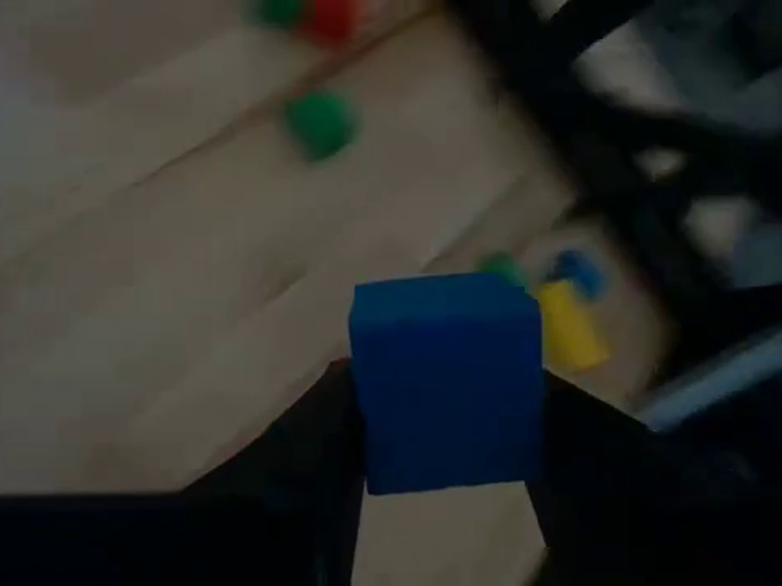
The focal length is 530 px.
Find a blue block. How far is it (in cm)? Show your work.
Location: (447, 331)
Endpoints: (357, 389), (542, 374)
Apparent span = sqrt((542 - 357)^2 + (389 - 374)^2) = 186 px
Physical span ≈ 3.0 cm
Depth = focal length * physical span / apparent span = 530 * 3.0 / 186 = 8.5 cm
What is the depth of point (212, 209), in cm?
29.0
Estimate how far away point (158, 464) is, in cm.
25.3
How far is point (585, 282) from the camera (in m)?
0.39
